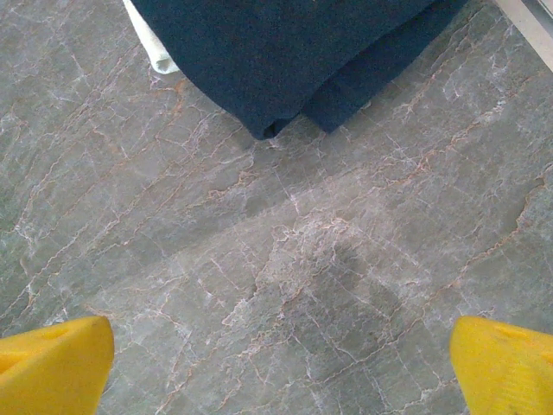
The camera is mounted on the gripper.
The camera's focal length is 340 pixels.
Measured from the camera, the folded navy t-shirt located at (285, 52) is 15 cm away.
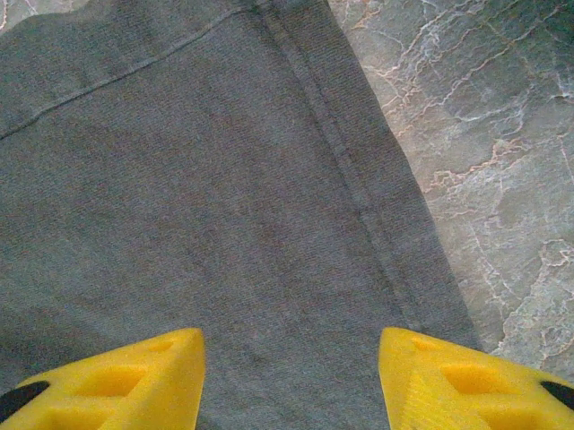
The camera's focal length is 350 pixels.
Measured from the camera, the stitched hem located at (359, 188) is 13 cm away.
